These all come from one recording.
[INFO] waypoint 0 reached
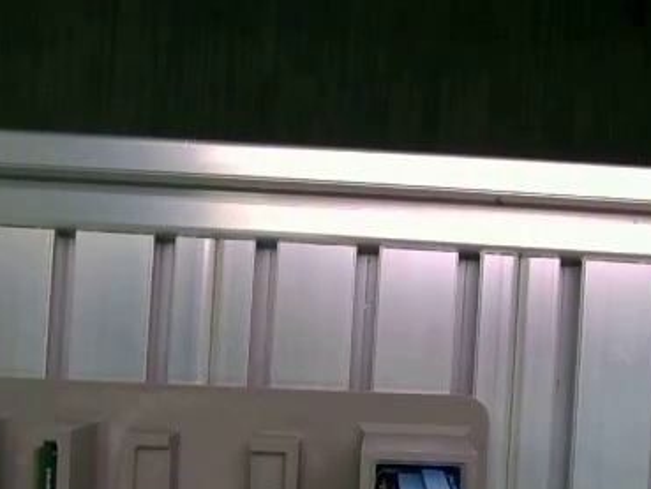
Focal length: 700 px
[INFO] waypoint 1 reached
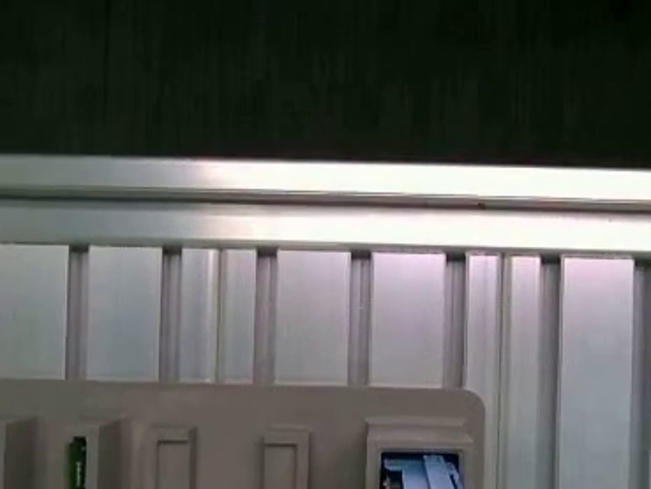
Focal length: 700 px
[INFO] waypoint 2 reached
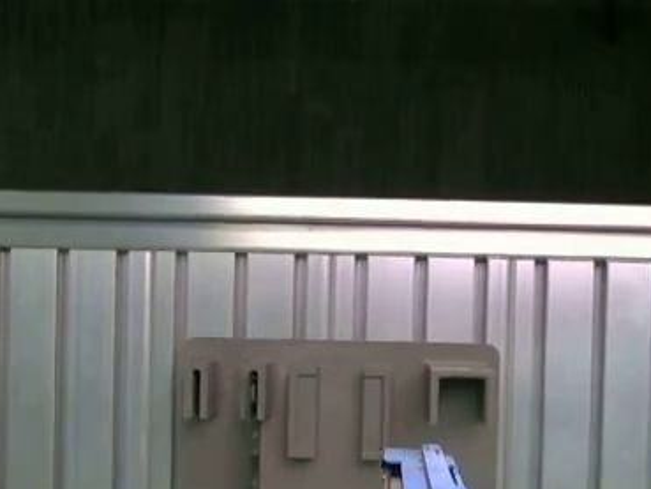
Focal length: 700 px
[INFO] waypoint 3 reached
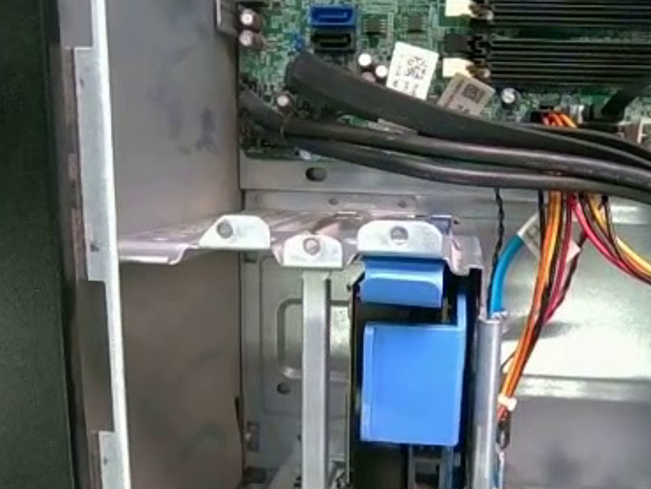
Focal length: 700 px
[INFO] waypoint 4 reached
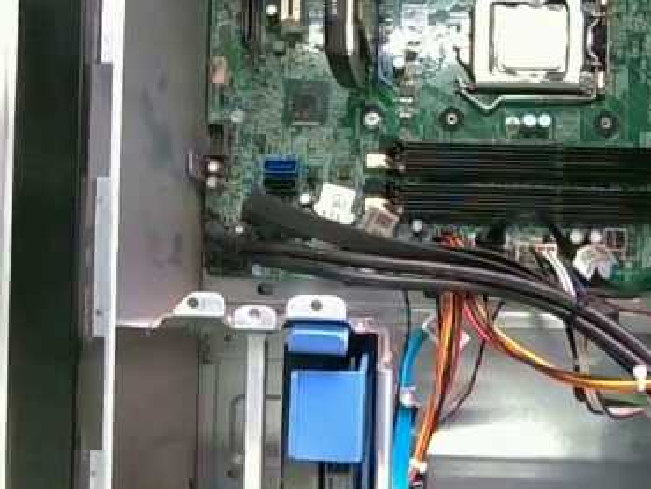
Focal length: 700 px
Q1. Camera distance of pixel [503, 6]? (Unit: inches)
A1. about 13.6 inches

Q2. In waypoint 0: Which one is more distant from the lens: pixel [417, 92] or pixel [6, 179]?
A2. pixel [417, 92]

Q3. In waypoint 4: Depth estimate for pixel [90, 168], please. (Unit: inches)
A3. about 8.1 inches

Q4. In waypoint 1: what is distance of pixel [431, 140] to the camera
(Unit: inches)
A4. about 44.3 inches

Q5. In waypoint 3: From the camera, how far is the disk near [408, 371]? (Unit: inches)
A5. about 5.7 inches

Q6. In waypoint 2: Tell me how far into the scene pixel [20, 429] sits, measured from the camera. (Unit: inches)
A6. about 18.6 inches

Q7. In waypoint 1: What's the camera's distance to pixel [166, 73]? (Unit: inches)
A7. about 46.2 inches

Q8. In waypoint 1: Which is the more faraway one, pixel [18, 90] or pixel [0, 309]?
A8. pixel [18, 90]

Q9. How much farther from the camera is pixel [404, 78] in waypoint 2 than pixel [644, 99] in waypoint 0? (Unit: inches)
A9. 8.9 inches

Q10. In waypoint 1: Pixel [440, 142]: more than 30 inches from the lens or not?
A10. yes

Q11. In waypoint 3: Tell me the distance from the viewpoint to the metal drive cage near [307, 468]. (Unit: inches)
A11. about 6.1 inches

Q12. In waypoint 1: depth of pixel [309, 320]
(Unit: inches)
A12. about 11.5 inches

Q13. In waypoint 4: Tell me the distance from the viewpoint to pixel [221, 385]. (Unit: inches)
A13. about 14.3 inches

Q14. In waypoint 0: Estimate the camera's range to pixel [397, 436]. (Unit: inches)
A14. about 9.3 inches

